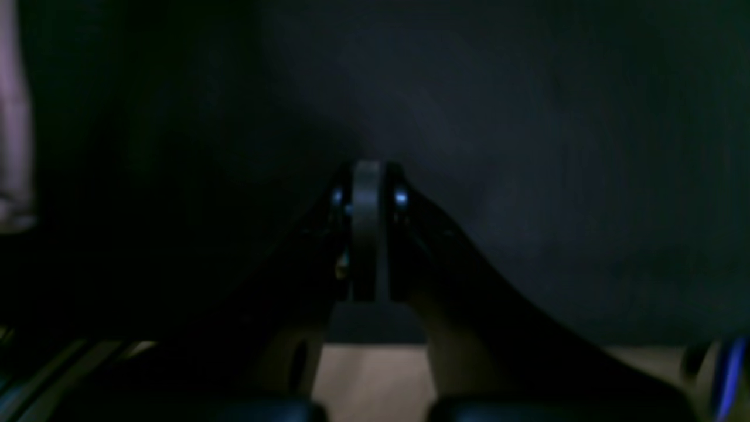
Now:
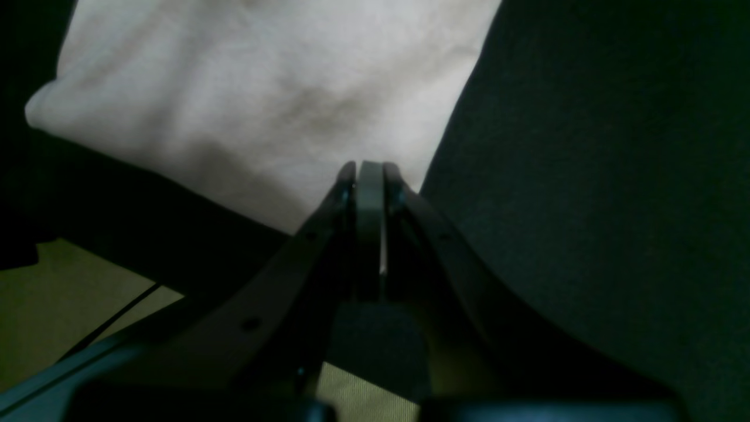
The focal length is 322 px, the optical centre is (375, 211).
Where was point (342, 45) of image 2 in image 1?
out of view
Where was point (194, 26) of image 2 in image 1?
out of view
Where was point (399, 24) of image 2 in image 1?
out of view
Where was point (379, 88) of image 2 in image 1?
out of view
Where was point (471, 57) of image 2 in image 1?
out of view
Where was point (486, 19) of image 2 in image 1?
out of view
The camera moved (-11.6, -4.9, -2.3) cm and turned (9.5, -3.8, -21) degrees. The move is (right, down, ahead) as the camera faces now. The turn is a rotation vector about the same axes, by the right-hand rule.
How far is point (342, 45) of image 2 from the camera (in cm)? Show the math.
Same point in image 1: out of view, so can't triangulate
Depth by eye: about 15.3 cm
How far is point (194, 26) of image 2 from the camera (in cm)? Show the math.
Same point in image 1: out of view, so can't triangulate
Depth by eye: about 15.7 cm
